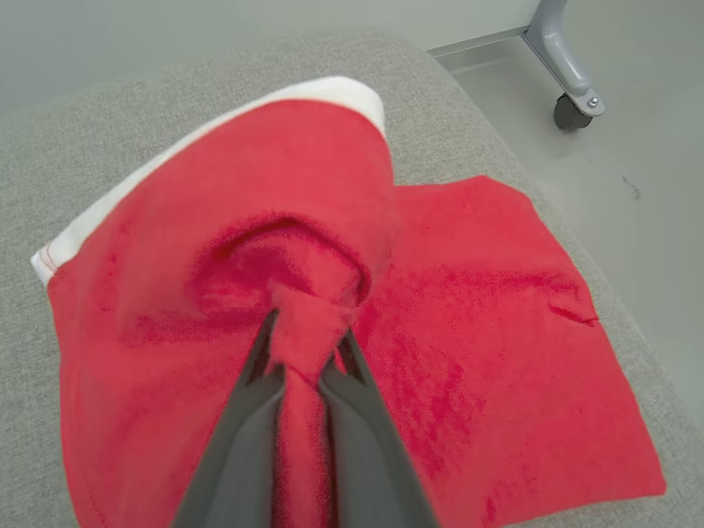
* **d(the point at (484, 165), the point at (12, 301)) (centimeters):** 28.7
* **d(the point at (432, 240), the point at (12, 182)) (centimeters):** 24.9
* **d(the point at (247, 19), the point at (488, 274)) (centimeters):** 51.8
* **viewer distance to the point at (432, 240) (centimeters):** 22.8
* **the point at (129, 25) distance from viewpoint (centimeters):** 50.5
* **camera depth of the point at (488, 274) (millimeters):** 224
